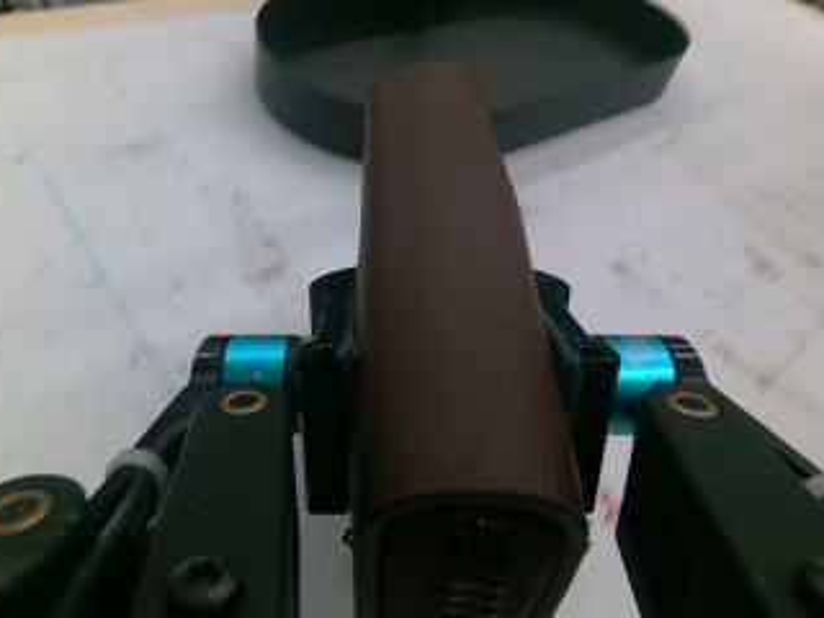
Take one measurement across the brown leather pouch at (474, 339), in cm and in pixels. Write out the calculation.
Physical size ~ 2.9 cm
Edge pixels: (358, 344), (546, 337)
Apparent size = sqrt((546 - 358)**2 + (344 - 337)**2) = 188 px
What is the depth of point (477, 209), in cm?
10.1
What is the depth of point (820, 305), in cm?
24.7
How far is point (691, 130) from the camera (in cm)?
33.9
